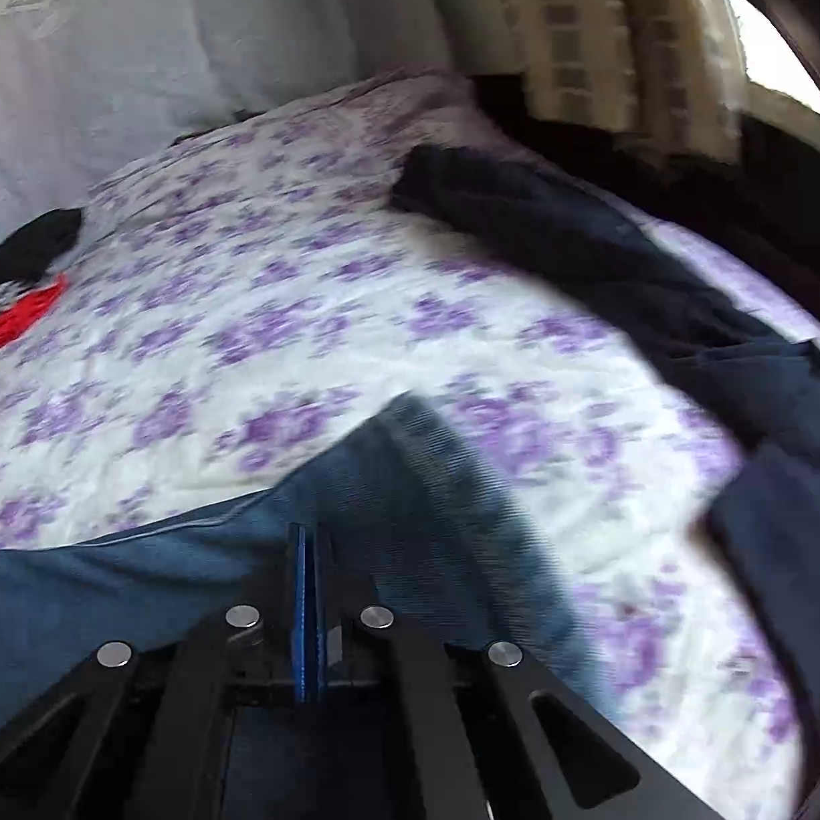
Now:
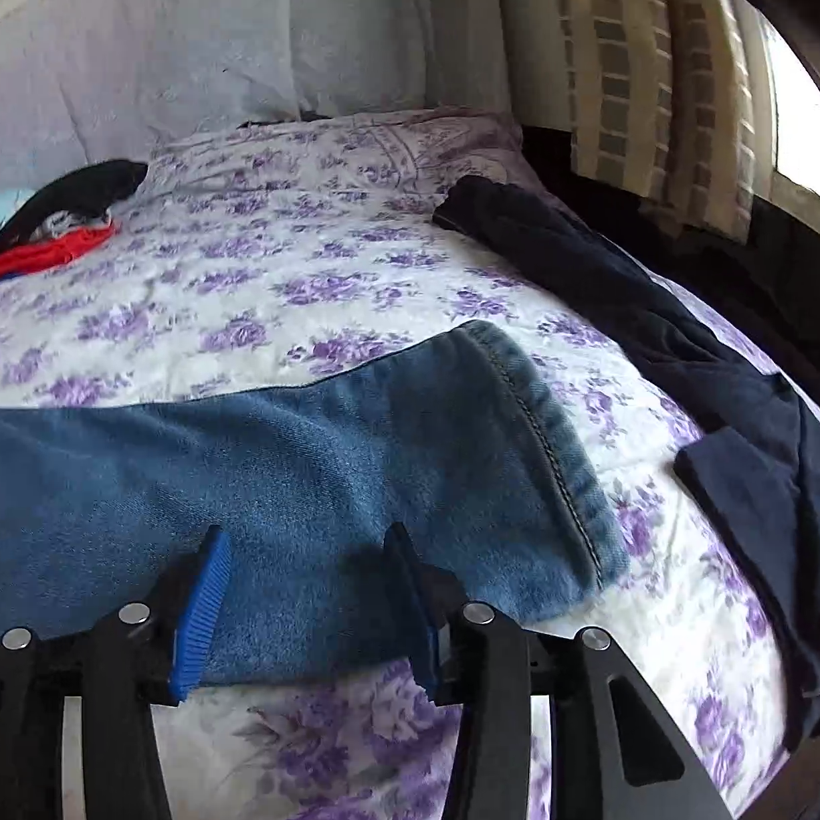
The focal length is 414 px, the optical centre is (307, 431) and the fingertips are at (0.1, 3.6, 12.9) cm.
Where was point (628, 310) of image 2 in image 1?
[630, 286]
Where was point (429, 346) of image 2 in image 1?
[348, 447]
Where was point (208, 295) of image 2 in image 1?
[142, 364]
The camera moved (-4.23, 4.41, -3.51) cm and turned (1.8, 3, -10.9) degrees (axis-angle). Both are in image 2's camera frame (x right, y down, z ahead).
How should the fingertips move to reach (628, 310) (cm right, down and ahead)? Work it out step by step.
Same point in image 1: (630, 286)
Lens distortion: too large to triangulate
Estimated depth ~ 21.1 cm
Right of the camera ~ 22.1 cm
Down from the camera ~ -8.3 cm
From the fingertips = (right, down, depth) - fingertips = (22.1, -8.3, 21.1) - (0.1, 3.6, 12.9) = (22.0, -11.9, 8.2) cm
Is that point where the fingertips would close? no
